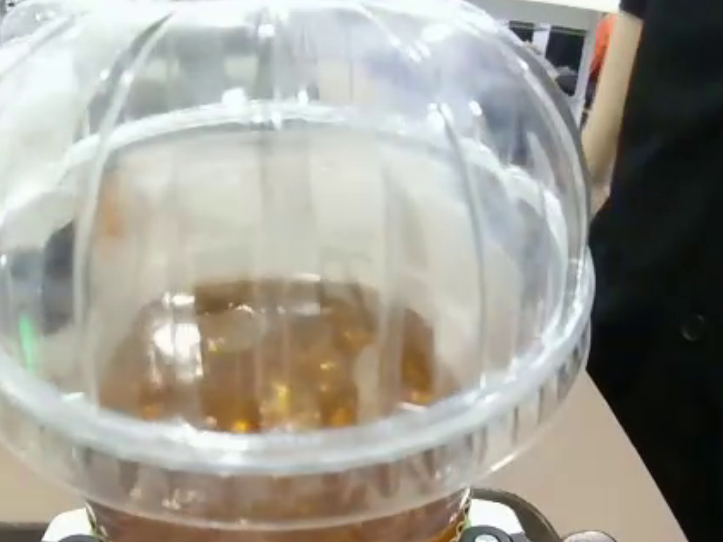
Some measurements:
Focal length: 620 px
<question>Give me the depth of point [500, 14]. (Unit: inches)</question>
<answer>approx. 76.9 inches</answer>
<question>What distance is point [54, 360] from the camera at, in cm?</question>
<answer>approx. 7.1 centimeters</answer>
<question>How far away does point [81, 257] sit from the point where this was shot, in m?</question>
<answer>approx. 0.071 meters</answer>
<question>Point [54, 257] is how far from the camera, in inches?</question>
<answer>approx. 2.8 inches</answer>
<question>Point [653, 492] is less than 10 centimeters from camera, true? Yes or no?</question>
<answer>no</answer>
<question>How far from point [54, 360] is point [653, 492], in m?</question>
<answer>approx. 0.293 meters</answer>
